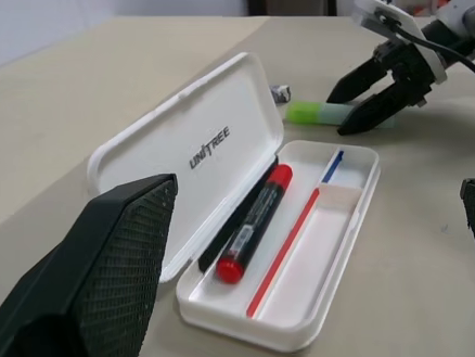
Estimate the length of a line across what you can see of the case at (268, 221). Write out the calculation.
Physical size ≈ 15.7 cm
Opposite edges: (175, 96), (330, 303)
Size in pixels = √((330 - 175)² + (303 - 96)²) = 259 px
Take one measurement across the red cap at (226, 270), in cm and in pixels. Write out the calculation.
Physical size ≈ 1.6 cm
Opposite edges: (217, 266), (241, 277)
Size in pixels = √((241 - 217)² + (277 - 266)²) = 26 px
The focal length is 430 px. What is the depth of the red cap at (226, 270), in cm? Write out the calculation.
Depth = focal length · physical size / size in pixels = 430 · 1.6 / 26 = 26.5 cm
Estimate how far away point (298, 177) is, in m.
0.357
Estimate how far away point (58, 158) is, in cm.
41.5
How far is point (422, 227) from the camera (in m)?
0.289
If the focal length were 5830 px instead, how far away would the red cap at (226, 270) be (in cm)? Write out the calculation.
Depth = focal length · physical size / size in pixels = 5830 · 1.6 / 26 = 358.8 cm
